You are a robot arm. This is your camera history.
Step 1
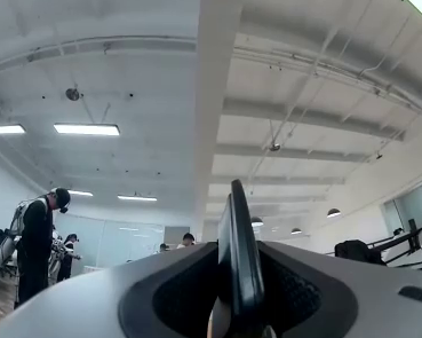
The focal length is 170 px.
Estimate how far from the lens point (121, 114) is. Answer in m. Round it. Looks like 3.4m.
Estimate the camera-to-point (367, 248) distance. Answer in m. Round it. I'd say 1.2m.
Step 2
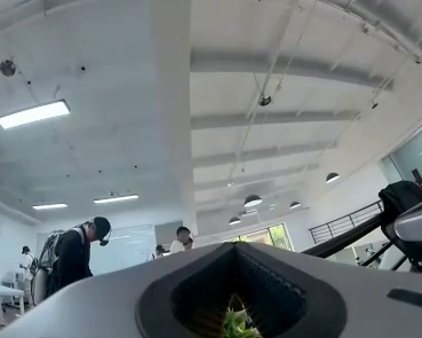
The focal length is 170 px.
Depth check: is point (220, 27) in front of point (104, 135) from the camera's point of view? yes
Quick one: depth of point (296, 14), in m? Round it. The camera is 1.8m from point (296, 14).
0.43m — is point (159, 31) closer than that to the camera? no
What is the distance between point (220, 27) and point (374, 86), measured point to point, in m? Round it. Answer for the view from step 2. My estimate is 4.4m.
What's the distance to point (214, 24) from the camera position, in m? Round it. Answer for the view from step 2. About 2.0m.
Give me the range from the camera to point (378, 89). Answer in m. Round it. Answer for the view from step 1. The depth is 2.1m.
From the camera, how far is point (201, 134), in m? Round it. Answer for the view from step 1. I'd say 1.5m.
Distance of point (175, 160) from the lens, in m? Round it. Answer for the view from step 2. Somewhere near 1.9m.
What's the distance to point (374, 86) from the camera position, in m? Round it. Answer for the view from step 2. The depth is 3.2m.
